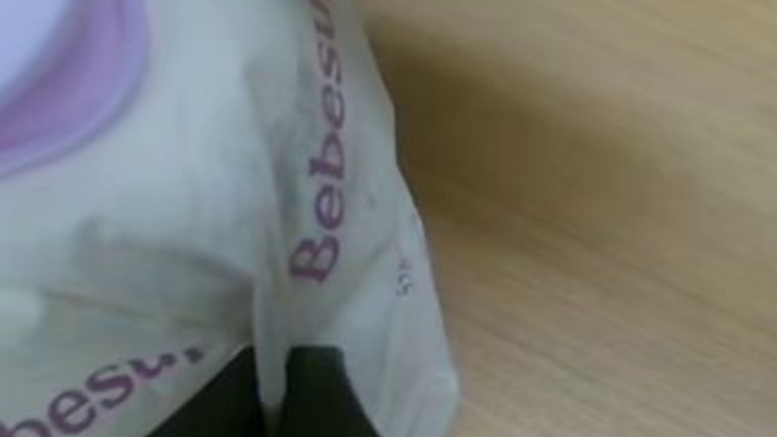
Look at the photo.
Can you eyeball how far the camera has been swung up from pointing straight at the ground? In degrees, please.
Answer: 16 deg
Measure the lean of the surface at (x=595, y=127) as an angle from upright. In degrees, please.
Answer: 90 deg
